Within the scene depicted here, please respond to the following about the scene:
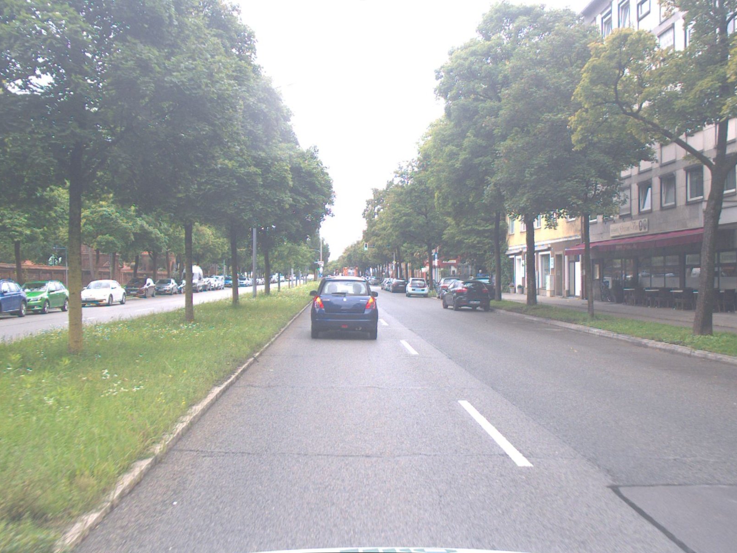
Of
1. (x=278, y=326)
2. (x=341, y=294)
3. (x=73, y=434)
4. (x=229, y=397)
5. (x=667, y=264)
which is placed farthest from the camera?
(x=667, y=264)

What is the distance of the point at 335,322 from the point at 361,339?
90cm

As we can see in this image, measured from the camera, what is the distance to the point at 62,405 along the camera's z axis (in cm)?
716

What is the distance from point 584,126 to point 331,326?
8236mm

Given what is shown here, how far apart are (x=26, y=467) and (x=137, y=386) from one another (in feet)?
13.6

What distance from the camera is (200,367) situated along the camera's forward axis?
1011 cm

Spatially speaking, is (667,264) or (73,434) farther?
(667,264)

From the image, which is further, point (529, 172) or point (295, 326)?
point (529, 172)

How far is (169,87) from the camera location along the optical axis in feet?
34.4

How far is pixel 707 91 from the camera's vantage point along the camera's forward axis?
16305 millimetres

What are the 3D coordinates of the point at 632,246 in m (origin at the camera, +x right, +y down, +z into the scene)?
(12.93, -1.38, 36.58)

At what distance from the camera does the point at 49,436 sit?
17.1 feet

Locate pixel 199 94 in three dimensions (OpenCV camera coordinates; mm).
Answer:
(-2432, -2484, 10631)

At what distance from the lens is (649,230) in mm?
34232

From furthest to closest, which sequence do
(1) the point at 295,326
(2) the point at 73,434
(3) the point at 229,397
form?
(1) the point at 295,326 > (3) the point at 229,397 > (2) the point at 73,434

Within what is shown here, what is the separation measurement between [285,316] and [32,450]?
1809 centimetres

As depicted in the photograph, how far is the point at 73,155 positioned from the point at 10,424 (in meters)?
6.42

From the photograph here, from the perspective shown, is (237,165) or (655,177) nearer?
(237,165)

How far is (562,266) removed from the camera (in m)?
46.8

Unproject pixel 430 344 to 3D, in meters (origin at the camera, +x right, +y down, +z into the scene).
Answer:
(1.40, 1.46, 16.65)

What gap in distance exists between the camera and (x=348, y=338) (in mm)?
18277

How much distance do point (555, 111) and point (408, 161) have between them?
150 feet

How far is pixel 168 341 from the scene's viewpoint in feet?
47.5
